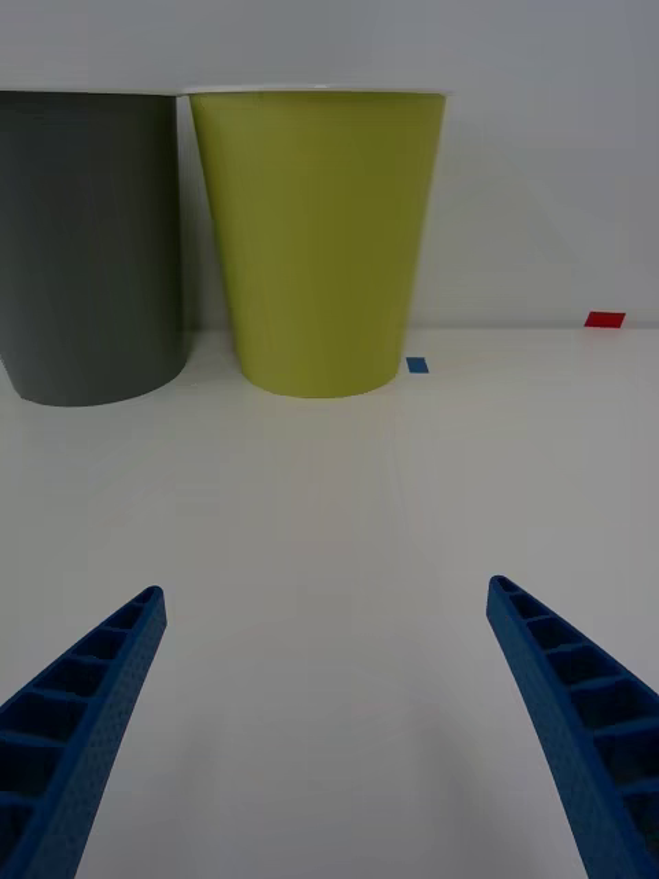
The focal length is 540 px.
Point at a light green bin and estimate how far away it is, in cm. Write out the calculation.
Position in the image: (319, 227)
Edge pixels: (317, 91), (317, 396)
Size in pixels = 396 − 91 = 305 px
Actual size ≈ 22.4 cm
Distance = focal length × actual size / size in pixels = 540 × 22.4 / 305 = 39.7 cm
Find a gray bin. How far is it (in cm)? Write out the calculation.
Position in the image: (89, 249)
Edge pixels: (92, 95), (92, 404)
Size in pixels = 404 − 95 = 309 px
Actual size ≈ 22.6 cm
Distance = focal length × actual size / size in pixels = 540 × 22.6 / 309 = 39.5 cm
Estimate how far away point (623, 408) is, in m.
0.461
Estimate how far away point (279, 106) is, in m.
0.337
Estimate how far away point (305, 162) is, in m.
0.357
